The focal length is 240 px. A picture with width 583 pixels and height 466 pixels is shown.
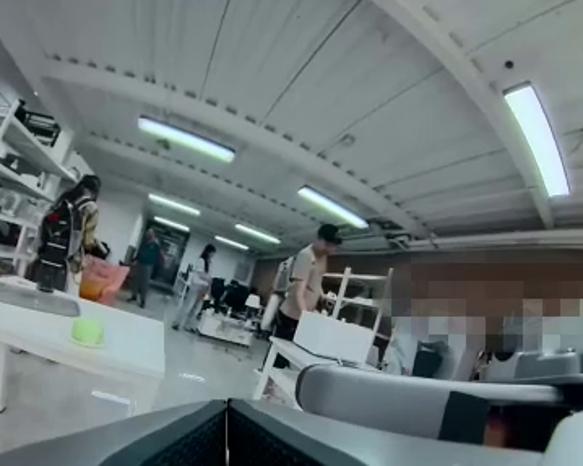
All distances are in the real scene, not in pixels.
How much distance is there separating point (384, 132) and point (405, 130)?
0.21 meters

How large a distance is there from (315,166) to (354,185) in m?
0.63

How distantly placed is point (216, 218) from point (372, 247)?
133.71 inches

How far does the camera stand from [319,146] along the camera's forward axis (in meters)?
3.04

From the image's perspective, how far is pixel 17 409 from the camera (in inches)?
23.36

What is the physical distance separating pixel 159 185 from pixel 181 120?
8.407ft

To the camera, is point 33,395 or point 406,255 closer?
point 33,395

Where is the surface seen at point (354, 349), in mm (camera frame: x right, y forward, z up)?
(456, 1573, -768)

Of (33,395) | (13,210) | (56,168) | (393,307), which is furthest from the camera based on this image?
(393,307)

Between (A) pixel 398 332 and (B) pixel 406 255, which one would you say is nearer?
(A) pixel 398 332

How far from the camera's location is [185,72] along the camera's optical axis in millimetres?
2166

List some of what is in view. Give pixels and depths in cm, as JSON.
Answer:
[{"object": "vegetable", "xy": [85, 332], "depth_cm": 48.4}]

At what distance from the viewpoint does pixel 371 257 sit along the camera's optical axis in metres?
4.92

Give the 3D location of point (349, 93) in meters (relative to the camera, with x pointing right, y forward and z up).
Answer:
(0.560, 2.181, 1.253)

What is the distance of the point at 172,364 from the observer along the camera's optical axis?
90.94 inches

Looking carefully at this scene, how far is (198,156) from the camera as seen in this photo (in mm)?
3834

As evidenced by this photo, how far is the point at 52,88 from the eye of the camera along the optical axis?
2.08 meters

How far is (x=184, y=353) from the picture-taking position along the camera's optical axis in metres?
2.79
